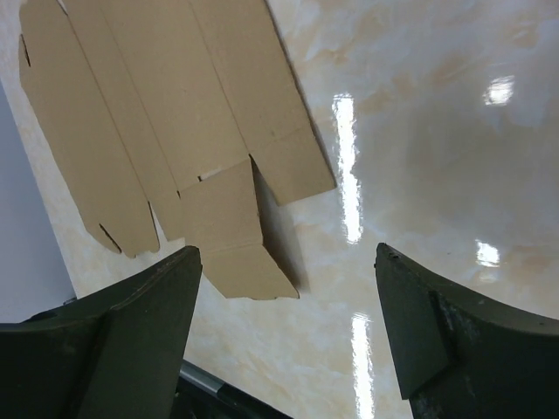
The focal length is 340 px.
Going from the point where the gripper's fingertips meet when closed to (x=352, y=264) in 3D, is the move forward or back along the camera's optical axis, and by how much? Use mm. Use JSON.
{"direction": "forward", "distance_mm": 53}

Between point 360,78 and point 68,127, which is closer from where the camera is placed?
point 360,78

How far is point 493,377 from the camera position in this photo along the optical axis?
6.2 cm

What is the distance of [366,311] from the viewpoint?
8.15 inches

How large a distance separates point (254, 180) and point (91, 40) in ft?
0.64

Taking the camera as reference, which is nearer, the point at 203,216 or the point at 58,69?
the point at 203,216

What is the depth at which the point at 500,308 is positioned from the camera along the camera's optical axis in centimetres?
8.0

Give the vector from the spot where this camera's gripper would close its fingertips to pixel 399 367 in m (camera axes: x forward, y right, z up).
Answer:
(-0.033, 0.039, -0.035)

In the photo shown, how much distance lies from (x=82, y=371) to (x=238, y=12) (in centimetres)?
19.1

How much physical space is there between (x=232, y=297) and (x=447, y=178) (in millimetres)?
191

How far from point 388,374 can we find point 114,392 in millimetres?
182

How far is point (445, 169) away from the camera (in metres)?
0.15

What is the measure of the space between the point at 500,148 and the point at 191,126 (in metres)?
0.19

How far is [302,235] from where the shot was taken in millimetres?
217

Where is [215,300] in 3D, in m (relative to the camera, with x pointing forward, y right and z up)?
(0.300, -0.060, -0.080)

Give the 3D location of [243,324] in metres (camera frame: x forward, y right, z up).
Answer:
(0.287, -0.034, -0.096)

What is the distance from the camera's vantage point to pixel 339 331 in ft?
0.74

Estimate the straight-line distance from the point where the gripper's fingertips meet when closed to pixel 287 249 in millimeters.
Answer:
80

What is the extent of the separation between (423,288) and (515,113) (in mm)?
88

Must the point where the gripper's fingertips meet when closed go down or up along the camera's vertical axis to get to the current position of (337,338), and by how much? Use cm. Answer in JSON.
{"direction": "down", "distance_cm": 6.7}

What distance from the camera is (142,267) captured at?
1.178 ft

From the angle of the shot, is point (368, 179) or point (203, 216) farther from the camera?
point (203, 216)

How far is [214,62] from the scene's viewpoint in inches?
8.40

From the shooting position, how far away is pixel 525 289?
0.496 feet

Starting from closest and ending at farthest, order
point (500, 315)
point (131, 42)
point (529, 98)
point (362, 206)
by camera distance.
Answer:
point (500, 315) → point (529, 98) → point (362, 206) → point (131, 42)

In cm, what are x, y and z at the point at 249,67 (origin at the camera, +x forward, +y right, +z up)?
(19.9, -2.0, 8.3)

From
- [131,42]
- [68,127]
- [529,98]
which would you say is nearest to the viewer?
[529,98]
